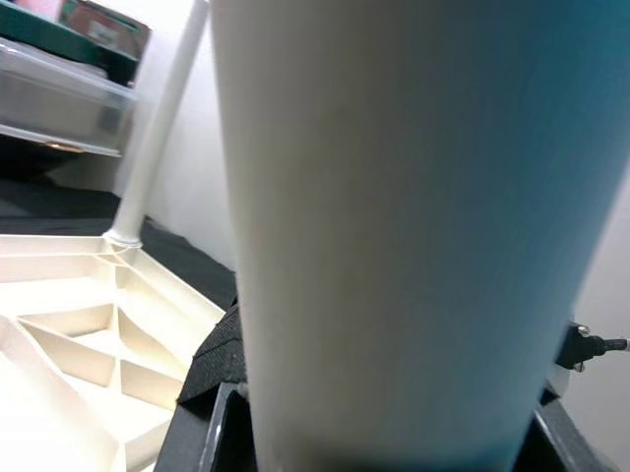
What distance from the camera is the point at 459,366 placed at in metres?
0.051

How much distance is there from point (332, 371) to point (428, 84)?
3.6 centimetres

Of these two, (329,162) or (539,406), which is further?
(539,406)

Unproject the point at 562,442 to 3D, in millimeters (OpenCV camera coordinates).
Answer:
(38, 32, 63)

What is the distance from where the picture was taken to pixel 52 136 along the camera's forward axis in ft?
2.444

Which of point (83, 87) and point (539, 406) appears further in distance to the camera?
point (83, 87)

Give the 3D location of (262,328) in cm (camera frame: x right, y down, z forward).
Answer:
(-0.8, 1.3, 5.6)

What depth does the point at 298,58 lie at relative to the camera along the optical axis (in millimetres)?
42

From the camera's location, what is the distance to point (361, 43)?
3.9cm

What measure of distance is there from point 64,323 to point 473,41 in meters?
0.464

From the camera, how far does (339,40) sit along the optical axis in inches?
1.56

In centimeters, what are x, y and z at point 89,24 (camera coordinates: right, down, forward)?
(-49.8, -46.2, 87.9)

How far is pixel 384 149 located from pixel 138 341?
0.462 metres

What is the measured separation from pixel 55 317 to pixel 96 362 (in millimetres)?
71

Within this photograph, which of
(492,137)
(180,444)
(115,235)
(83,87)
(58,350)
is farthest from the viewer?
(83,87)

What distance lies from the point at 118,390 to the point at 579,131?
404 mm

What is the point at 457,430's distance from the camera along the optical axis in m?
0.055

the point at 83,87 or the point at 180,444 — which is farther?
the point at 83,87

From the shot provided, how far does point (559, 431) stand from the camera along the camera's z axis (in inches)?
2.54

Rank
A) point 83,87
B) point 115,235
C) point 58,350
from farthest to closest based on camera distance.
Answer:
1. point 83,87
2. point 115,235
3. point 58,350

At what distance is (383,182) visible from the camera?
42 millimetres

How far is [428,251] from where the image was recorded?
44 millimetres
